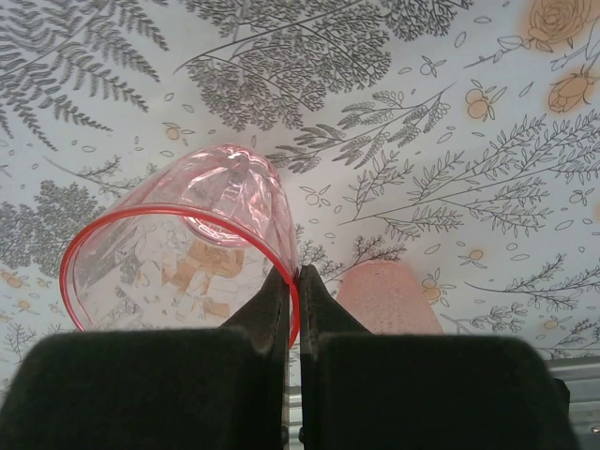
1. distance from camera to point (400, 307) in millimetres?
Approx. 201 millimeters
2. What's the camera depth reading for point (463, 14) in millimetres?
Approx. 178 millimeters
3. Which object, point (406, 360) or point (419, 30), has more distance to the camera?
Point (419, 30)
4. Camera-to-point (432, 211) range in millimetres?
Approx. 232 millimeters
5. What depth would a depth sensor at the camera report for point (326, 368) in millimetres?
Approx. 37 millimeters
